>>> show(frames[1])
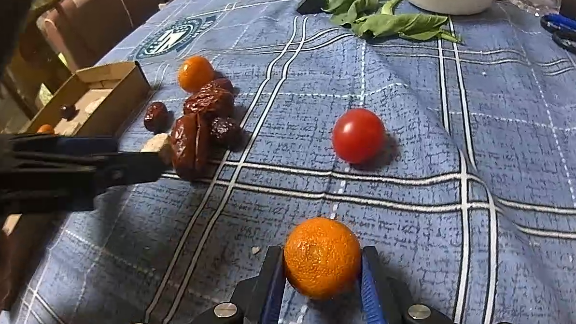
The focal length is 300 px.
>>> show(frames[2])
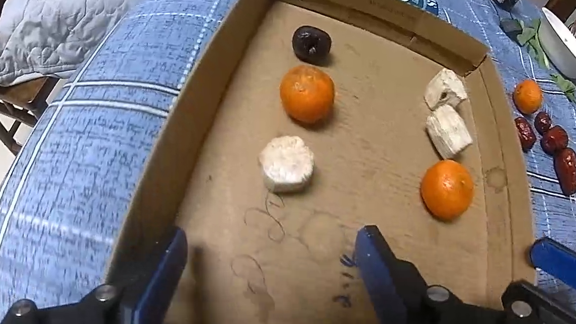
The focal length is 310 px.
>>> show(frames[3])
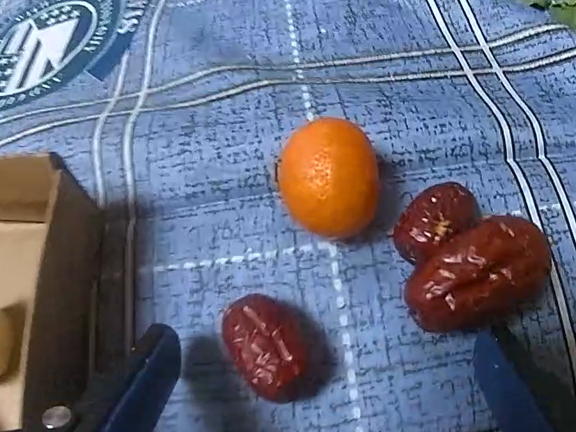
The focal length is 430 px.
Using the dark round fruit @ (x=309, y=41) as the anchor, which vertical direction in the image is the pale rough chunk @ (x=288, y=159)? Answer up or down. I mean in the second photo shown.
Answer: down
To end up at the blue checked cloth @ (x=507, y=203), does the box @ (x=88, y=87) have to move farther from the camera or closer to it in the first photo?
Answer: closer
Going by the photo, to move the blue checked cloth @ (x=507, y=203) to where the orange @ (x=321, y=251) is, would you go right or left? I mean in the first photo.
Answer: left
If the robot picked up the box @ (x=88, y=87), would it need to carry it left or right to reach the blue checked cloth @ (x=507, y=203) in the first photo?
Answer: right
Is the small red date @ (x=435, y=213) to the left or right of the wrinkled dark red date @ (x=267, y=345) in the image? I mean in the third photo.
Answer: right
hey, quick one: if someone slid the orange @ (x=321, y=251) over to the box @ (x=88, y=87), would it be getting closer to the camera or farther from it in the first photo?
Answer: farther
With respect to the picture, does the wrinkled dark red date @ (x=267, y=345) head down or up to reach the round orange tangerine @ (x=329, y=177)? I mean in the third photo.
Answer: up
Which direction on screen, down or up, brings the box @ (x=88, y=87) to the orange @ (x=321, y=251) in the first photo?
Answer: down
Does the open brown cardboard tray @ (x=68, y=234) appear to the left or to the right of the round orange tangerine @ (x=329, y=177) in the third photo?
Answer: left
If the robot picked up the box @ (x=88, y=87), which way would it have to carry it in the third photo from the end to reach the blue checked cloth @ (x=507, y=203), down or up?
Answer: down
